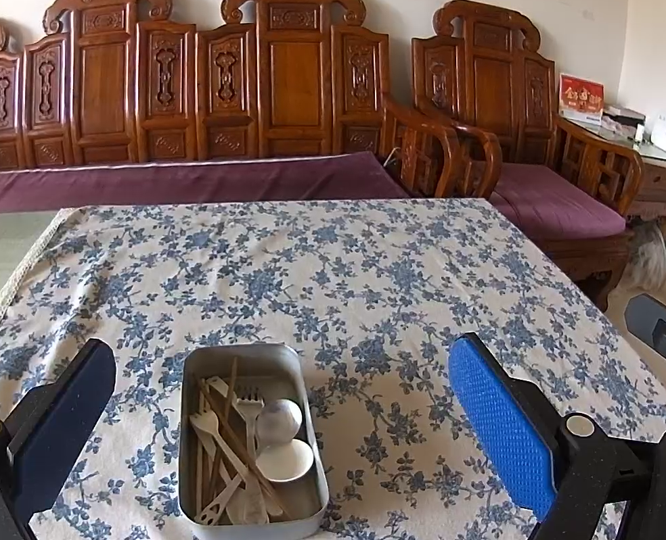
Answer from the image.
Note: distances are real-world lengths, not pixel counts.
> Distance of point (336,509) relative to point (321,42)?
Just about 1.43 metres.
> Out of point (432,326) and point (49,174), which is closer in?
Point (432,326), I think.
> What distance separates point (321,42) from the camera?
About 1.33 metres from the camera.
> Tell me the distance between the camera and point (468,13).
1.36 metres, roughly.
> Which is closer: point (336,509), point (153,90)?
Point (336,509) is closer to the camera.
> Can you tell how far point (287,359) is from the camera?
It's about 0.46 metres away.
